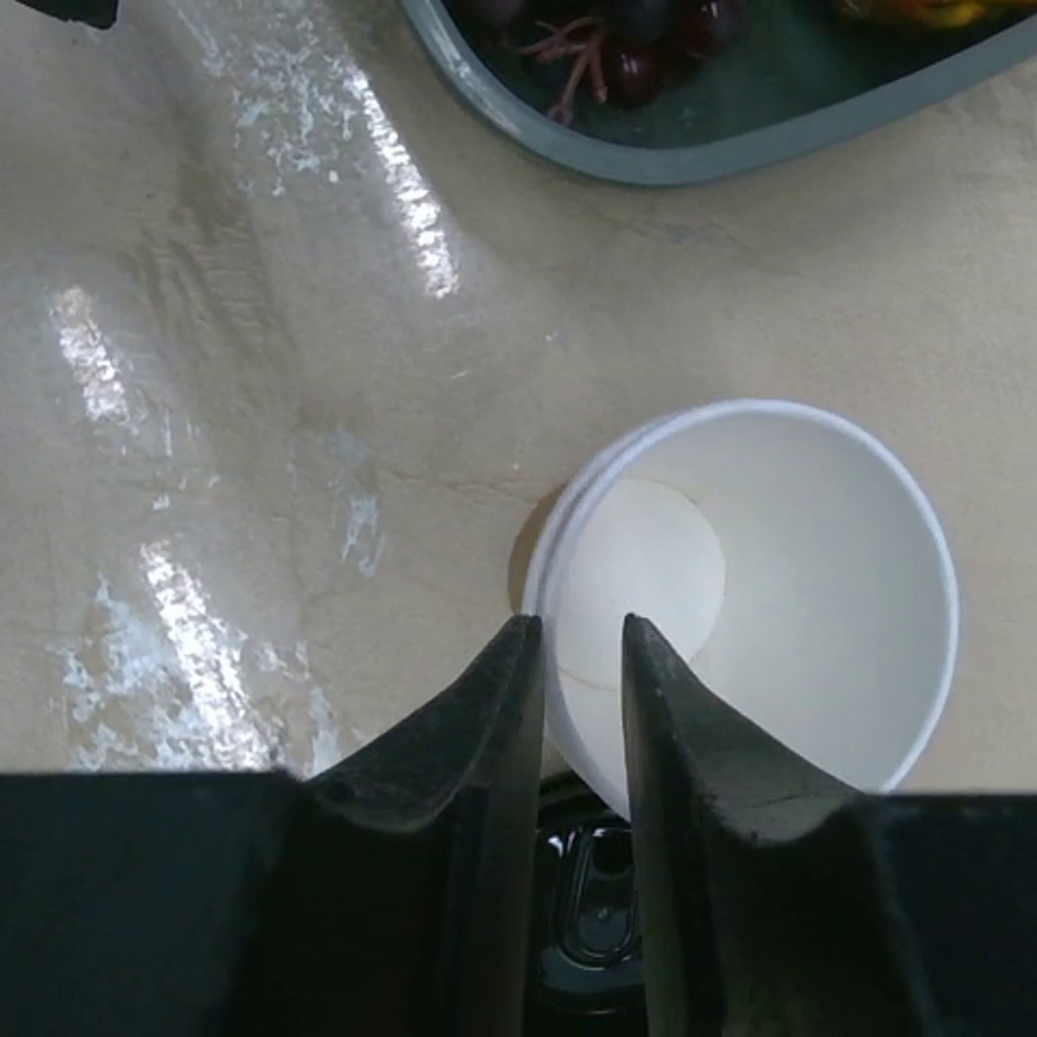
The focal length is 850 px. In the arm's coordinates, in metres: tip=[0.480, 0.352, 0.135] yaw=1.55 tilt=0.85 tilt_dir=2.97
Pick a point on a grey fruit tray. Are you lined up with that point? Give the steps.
Grey fruit tray: at (804, 81)
Where the gripper would land if lowered vertically: (520, 573)
Offset right in the picture ≈ 0.086 m
Offset up in the picture ≈ 0.152 m
Picture right, in the arm's axes = (cos(yaw), sin(yaw)) = (cos(1.55), sin(1.55)) = (0.021, 1.000)
Picture up, in the arm's axes = (-sin(yaw), cos(yaw)) = (-1.000, 0.021)
Move = offset right × picture right + offset up × picture up = 0.086 × (0.021, 1.000) + 0.152 × (-1.000, 0.021) = (-0.150, 0.089) m
Goal = tip + move = (0.480, 0.352) + (-0.150, 0.089) = (0.330, 0.441) m
Distance to move = √((-0.150)² + 0.089²) = 0.174 m
Lined up (within 0.02 m)? 0.174 ≥ 0.02, so no
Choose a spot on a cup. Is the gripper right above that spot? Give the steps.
Cup: at (757, 528)
Where the gripper would land if lowered vertically: (520, 573)
Offset right in the picture ≈ 0.056 m
Offset up in the picture ≈ 0.016 m
Picture right, in the arm's axes = (cos(yaw), sin(yaw)) = (cos(1.55), sin(1.55)) = (0.021, 1.000)
Picture up, in the arm's axes = (-sin(yaw), cos(yaw)) = (-1.000, 0.021)
Move = offset right × picture right + offset up × picture up = 0.056 × (0.021, 1.000) + 0.016 × (-1.000, 0.021) = (-0.015, 0.056) m
Goal = tip + move = (0.480, 0.352) + (-0.015, 0.056) = (0.465, 0.408) m
Distance to move = √((-0.015)² + 0.056²) = 0.058 m
Lined up (within 0.02 m)? 0.058 ≥ 0.02, so no
